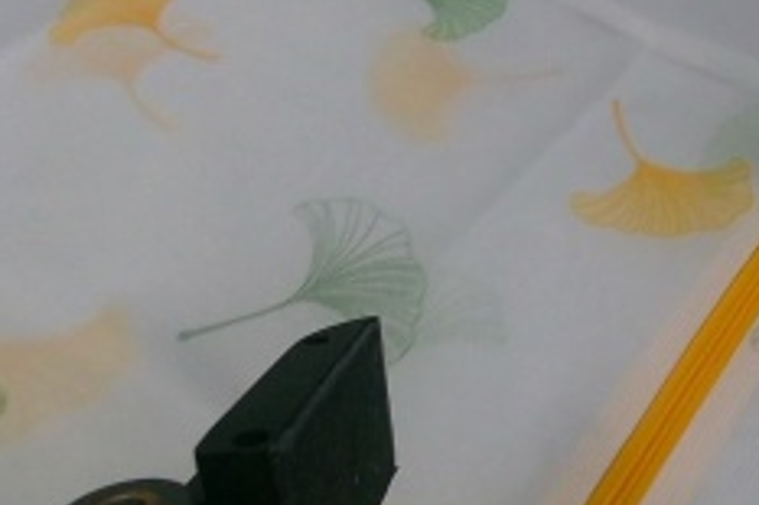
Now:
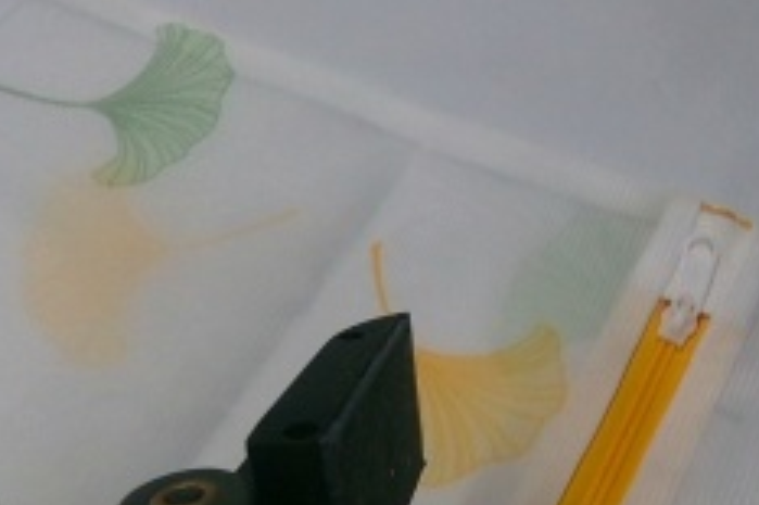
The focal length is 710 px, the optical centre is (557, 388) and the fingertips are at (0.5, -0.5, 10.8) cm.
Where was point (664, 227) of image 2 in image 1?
out of view
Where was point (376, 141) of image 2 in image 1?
[614, 40]
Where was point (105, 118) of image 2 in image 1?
[425, 1]
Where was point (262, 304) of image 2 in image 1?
[537, 123]
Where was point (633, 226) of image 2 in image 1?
out of view
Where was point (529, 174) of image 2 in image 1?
[725, 72]
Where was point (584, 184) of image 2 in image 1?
out of view
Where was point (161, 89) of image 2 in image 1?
out of view
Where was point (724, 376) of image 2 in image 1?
out of view
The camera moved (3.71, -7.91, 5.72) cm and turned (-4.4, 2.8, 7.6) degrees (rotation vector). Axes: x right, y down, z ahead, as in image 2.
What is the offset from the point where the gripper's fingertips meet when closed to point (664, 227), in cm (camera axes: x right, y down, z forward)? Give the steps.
In image 1: out of view, so can't triangulate
Estimated depth ≈ 17.1 cm
Right of the camera = (x - centre x) · depth / focal length = (664 - 557) · 17.1 / 710 = 2.6 cm
Down from the camera = (y - centre y) · depth / focal length = (227 - 388) · 17.1 / 710 = -3.9 cm
From the fingertips = (right, down, depth) - fingertips = (2.6, -3.9, 17.1) - (0.5, -0.5, 10.8) = (2.1, -3.4, 6.3) cm
Would closing now pinch that exact spot? no
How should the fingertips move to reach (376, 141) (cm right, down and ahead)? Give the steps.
In image 1: (614, 40)
Lens distortion: small
With the camera's turn undone = (614, 40) rotated by (4.4, -2.8, -7.6) degrees = (529, -32)
Shift in y = -32 - 141 = -173 px
Pixels from centre = -32 - 388 = -420 px
Depth = (focal length · move down - pixels from centre · move ahead) / shift = (710 · (-7.91) - (-420) · 5.72) / (-173) = (-5616.1 - (-2402.4)) / (-173) = -3213.7 / (-173) = 18.6 cm
Right of the camera = (x - centre x) · depth / focal length = (376 - 557) · 18.6 / 710 = -4.7 cm
Down from the camera = (y - centre y) · depth / focal length = (141 - 388) · 18.6 / 710 = -6.5 cm
From the fingertips = (right, down, depth) - fingertips = (-4.7, -6.5, 18.6) - (0.5, -0.5, 10.8) = (-5.2, -6.0, 7.8) cm
Would closing now pinch that exact spot? no
